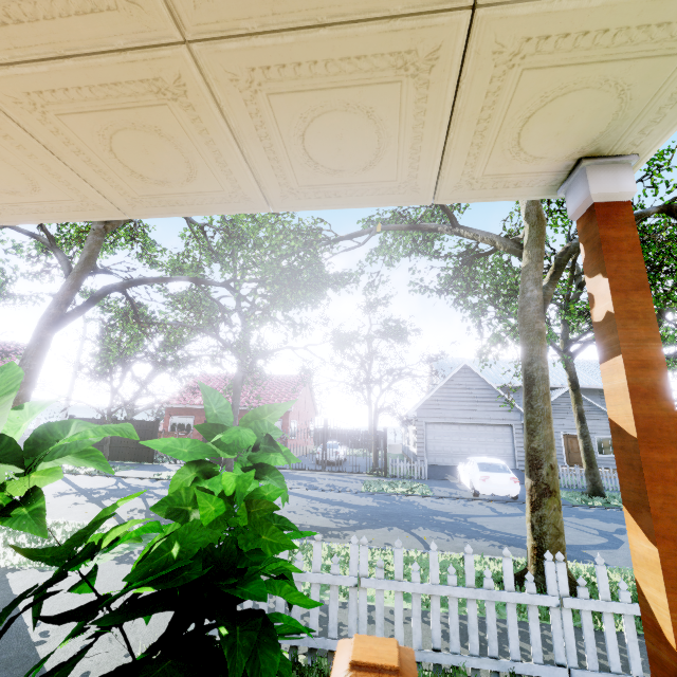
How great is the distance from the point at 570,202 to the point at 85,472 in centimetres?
2114

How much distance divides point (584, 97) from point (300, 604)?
2.57 metres

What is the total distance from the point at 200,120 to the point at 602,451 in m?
29.9

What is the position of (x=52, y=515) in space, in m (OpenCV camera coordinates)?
(-7.66, 4.74, 9.06)

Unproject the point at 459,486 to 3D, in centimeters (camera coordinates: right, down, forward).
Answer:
(581, 708, 1623)

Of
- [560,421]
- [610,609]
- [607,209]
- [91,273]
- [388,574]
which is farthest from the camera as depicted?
[560,421]

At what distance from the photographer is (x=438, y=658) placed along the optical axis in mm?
3352

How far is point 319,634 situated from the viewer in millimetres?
4035

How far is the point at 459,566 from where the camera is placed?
657cm

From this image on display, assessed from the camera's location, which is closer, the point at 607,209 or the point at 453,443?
the point at 607,209

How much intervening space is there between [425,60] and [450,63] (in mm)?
93

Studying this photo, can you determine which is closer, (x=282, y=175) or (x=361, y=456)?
(x=282, y=175)

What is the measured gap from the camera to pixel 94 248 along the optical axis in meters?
9.95

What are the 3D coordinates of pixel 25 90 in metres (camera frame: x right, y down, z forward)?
(-1.32, -1.05, 1.43)

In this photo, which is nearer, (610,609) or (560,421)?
(610,609)

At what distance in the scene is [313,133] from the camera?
159 centimetres

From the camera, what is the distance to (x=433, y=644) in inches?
134

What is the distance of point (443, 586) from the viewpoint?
3.50 meters

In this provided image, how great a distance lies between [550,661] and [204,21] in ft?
19.6

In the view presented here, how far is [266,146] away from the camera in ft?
5.48

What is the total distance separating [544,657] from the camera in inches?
148

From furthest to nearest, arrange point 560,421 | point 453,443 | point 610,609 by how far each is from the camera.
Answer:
point 560,421
point 453,443
point 610,609

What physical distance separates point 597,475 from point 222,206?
1830cm
